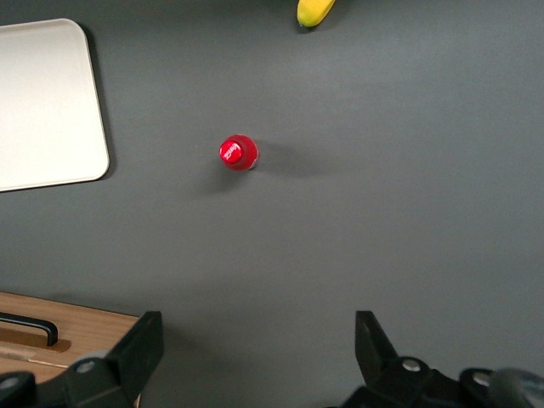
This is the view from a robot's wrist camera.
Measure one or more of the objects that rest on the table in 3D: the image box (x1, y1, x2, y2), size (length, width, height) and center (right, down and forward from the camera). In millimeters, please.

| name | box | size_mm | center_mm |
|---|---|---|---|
| red bottle | [219, 134, 259, 171] | [47, 44, 150] | [-42, -75, 484] |

